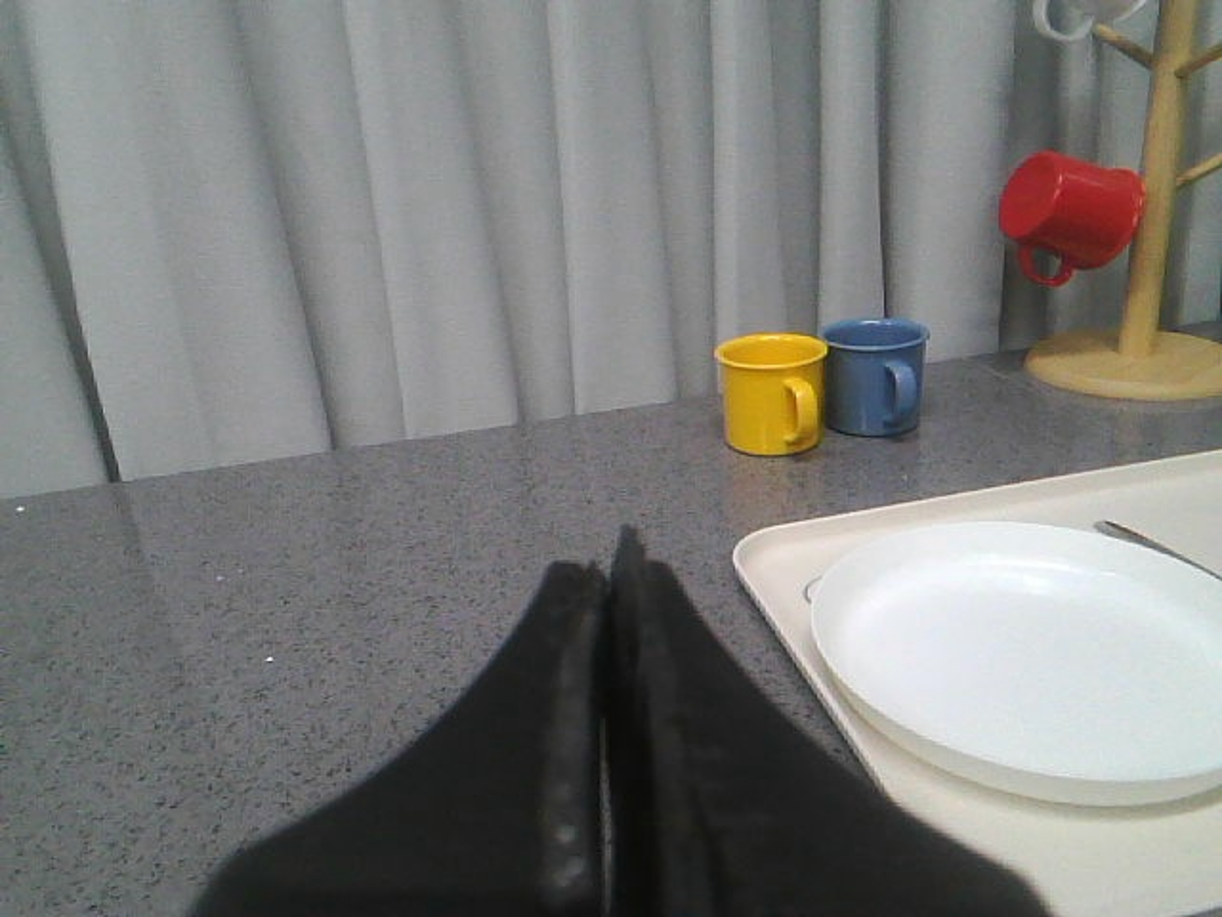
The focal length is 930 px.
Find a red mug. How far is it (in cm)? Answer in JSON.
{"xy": [1072, 209], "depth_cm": 67.3}
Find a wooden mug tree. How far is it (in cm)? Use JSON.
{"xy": [1138, 362], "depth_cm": 73.8}
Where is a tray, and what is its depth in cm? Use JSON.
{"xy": [1138, 860], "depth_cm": 31.0}
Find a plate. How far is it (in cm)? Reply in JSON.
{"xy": [1041, 660], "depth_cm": 41.3}
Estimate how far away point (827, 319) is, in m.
0.792
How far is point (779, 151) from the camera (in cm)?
74.6
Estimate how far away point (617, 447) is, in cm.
69.8
